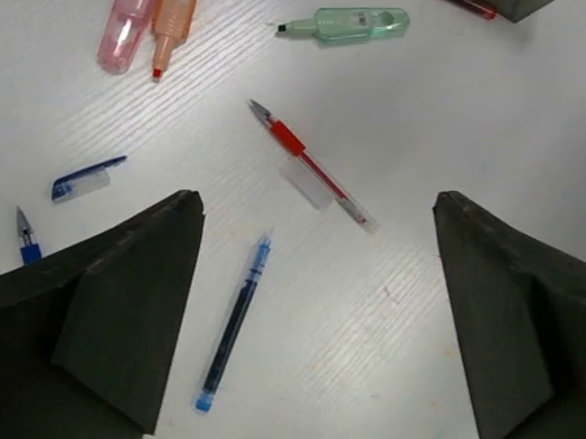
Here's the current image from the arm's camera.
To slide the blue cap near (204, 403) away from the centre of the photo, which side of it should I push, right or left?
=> right
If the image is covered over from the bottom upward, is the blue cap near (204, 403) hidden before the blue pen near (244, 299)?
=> yes
